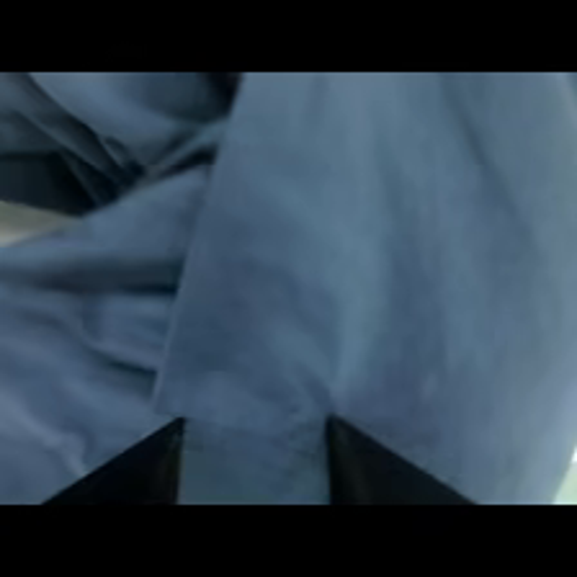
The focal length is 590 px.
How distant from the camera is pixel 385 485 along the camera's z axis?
143mm

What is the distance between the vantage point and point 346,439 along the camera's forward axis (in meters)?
0.177

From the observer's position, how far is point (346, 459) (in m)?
0.169
